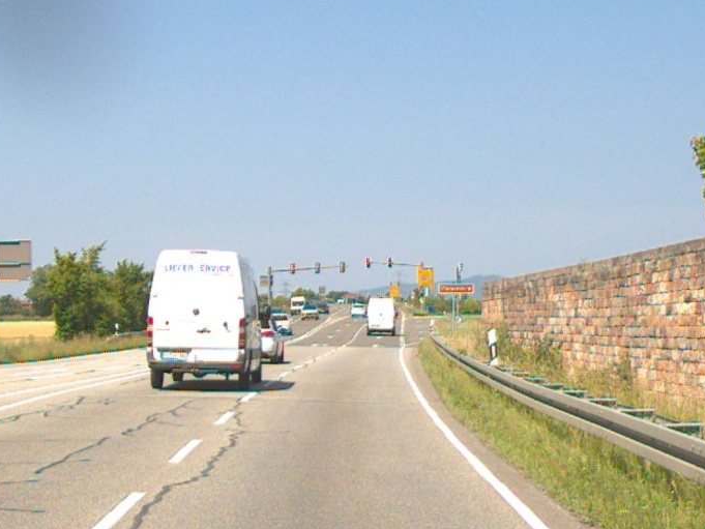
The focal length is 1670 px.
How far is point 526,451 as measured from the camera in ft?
60.9

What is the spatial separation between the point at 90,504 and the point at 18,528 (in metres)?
1.47

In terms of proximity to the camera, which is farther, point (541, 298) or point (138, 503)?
point (541, 298)

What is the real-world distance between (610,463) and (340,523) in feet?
12.0

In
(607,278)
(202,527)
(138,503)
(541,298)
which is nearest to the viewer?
(202,527)

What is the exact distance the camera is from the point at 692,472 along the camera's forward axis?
11.7 meters

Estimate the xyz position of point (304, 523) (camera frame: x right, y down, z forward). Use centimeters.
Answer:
(-35, 183, 1237)

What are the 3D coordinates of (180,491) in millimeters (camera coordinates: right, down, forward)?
(-1488, 1878, 14445)

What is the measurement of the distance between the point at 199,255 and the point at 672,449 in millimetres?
19953

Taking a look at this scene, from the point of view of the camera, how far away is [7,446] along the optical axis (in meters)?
18.7

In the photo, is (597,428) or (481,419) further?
(481,419)

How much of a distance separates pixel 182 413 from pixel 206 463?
8.25m

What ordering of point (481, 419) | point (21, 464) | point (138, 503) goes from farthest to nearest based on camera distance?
1. point (481, 419)
2. point (21, 464)
3. point (138, 503)

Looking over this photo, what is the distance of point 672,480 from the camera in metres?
12.5

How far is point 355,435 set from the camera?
2149 centimetres

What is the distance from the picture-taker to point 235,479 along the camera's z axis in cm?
1549

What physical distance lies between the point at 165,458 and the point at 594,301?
1356 cm

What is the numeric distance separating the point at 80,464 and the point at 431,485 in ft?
12.5

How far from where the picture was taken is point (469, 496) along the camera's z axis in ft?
47.7

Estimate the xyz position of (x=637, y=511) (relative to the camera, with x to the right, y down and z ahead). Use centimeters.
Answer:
(211, 175, 1236)

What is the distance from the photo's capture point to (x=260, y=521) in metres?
12.5

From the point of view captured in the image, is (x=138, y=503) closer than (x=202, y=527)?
No

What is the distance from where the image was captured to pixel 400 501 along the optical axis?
13983 millimetres
